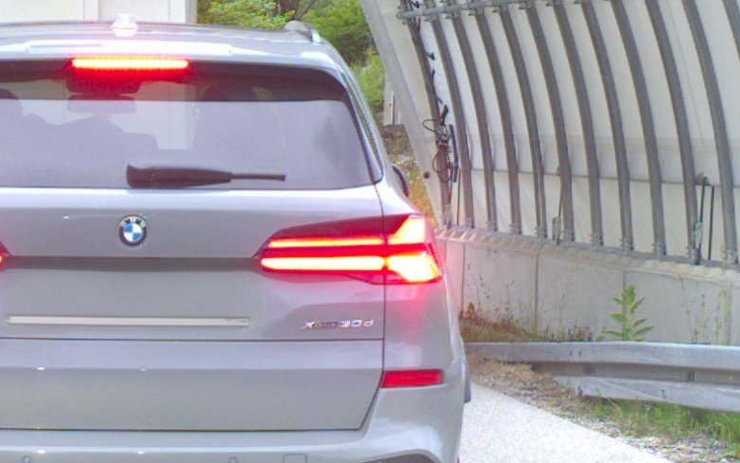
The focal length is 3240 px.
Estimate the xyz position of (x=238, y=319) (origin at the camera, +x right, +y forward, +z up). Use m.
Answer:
(-0.35, 8.58, -0.23)

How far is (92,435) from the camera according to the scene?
8502 millimetres

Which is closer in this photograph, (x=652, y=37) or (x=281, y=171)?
(x=281, y=171)

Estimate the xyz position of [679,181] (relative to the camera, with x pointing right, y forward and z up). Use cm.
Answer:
(203, 2128, 32)

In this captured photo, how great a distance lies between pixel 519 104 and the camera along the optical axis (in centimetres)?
2522

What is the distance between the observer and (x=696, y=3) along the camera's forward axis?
20.3 metres

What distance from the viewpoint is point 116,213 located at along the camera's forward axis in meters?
8.55

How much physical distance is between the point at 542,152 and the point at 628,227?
6.95ft

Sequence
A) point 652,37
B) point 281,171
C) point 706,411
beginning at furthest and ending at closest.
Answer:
1. point 652,37
2. point 706,411
3. point 281,171

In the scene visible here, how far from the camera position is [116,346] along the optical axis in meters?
8.55

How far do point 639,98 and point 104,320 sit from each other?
13.6m

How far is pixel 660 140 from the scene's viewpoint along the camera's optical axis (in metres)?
21.8

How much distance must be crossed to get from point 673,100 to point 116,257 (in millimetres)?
12936

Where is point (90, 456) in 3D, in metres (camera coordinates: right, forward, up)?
(-0.74, 8.56, -0.59)

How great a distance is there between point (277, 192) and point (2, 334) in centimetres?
86

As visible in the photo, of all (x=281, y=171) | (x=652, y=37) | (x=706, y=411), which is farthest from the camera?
(x=652, y=37)

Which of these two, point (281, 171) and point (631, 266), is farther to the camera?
point (631, 266)

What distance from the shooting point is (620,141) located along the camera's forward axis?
891 inches

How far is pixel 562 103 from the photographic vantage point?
2393cm

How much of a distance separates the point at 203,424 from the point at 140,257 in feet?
1.55

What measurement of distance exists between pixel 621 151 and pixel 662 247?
81 cm

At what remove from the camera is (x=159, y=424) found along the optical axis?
855 centimetres
